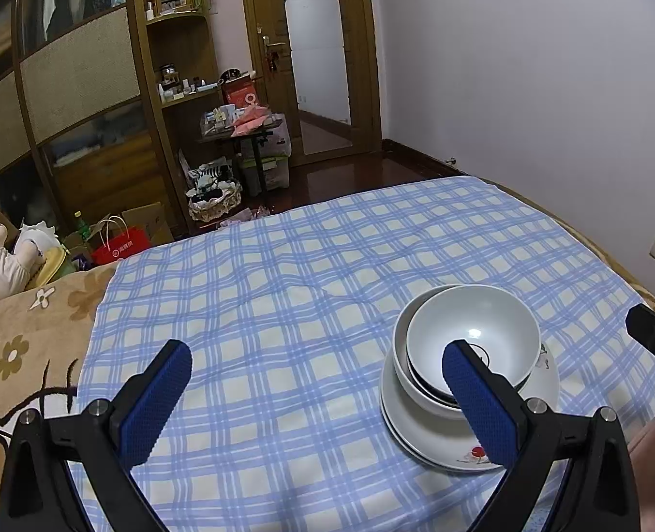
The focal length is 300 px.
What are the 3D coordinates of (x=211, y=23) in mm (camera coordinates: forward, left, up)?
(1294, 712, 1512)

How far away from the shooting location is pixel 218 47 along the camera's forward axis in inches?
55.44

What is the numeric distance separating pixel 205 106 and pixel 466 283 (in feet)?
4.98

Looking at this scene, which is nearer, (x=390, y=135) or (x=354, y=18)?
(x=354, y=18)

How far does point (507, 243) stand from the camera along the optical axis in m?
0.43

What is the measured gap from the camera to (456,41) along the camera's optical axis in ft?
3.84

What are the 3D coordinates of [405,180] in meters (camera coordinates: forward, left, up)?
(1.822, -0.503, 0.549)

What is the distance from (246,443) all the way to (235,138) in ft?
3.88

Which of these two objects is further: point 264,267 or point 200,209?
point 200,209

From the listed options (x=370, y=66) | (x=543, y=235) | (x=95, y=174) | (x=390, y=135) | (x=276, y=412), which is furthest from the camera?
(x=390, y=135)

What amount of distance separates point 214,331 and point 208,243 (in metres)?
0.21

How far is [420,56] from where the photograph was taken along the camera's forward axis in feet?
4.85

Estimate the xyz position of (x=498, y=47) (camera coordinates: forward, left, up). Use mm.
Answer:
(958, -831, 1033)

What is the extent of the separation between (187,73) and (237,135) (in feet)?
1.90

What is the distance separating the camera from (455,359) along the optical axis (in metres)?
0.10

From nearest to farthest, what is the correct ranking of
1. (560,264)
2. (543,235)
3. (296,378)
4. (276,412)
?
1. (276,412)
2. (296,378)
3. (560,264)
4. (543,235)

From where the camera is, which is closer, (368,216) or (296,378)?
(296,378)

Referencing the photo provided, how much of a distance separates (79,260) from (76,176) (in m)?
0.62

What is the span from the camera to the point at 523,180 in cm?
119.4

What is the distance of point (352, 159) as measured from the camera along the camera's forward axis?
7.113ft

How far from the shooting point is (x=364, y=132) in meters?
2.15

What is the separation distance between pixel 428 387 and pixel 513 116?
1.45 meters

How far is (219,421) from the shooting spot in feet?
0.86
